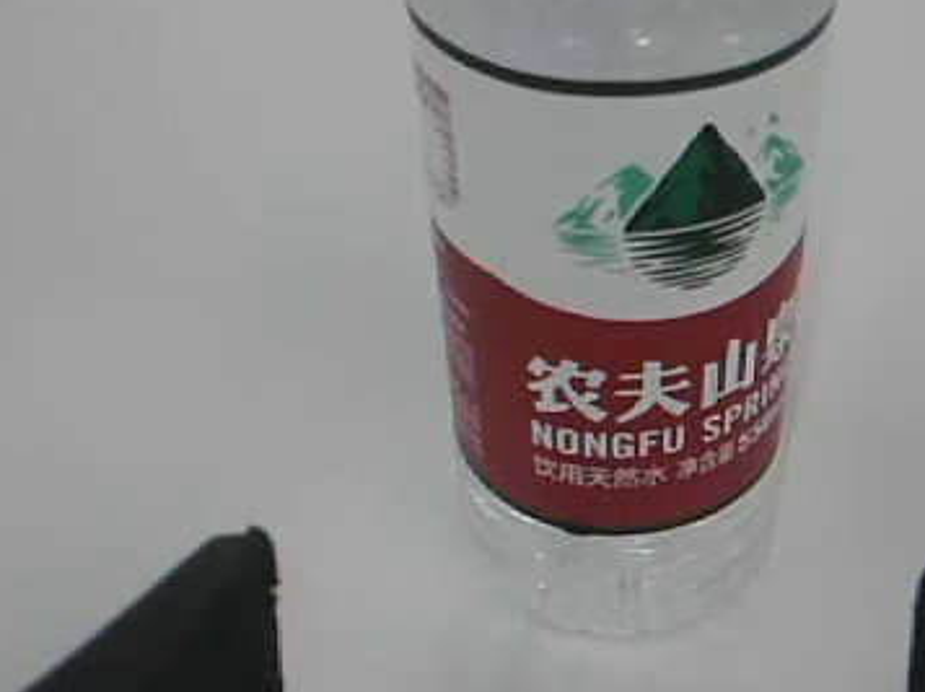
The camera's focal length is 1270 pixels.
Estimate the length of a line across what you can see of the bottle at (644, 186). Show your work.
Physical size: about 5.6 cm
Opposite edges: (431, 186), (804, 186)
Size in pixels = 804 - 431 = 373 px
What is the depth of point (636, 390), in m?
0.197
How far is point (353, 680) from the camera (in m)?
0.238
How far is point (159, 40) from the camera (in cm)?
42.0
